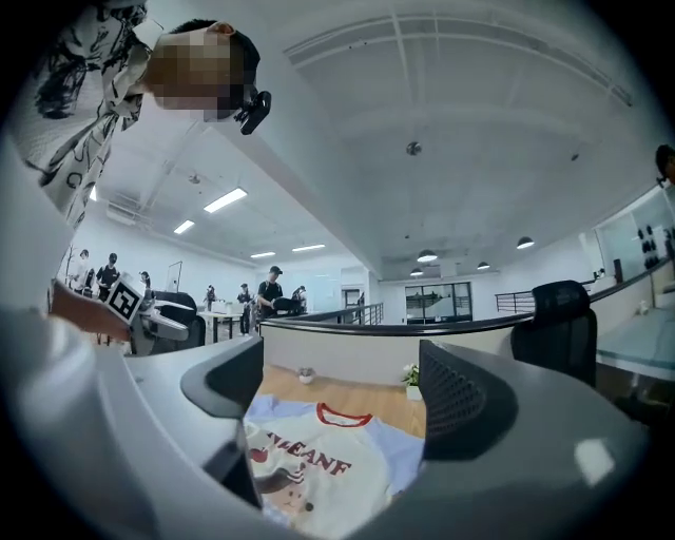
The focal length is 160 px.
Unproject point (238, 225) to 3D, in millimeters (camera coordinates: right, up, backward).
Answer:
(-2527, 1015, -3551)

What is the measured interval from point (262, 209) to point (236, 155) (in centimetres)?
133.0

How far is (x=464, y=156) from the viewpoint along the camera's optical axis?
1.64m

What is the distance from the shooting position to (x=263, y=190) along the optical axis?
8.268 feet

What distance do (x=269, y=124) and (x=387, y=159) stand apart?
5.323ft

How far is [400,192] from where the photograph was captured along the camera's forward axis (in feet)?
8.30

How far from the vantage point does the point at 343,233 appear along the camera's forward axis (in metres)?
2.34

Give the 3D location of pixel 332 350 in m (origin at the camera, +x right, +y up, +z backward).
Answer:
(-0.030, -0.352, -0.617)

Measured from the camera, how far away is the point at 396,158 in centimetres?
189.0

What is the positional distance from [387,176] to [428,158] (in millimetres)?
657

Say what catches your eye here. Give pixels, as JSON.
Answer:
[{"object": "shirt", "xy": [315, 464]}]

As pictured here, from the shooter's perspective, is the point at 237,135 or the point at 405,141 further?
the point at 405,141

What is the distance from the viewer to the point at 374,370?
0.55 metres

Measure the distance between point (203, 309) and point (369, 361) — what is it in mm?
3753

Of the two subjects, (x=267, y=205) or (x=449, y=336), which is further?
(x=267, y=205)

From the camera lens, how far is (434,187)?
232.4 cm

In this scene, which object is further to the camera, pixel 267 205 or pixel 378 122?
pixel 267 205

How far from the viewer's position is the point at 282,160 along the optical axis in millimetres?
1033
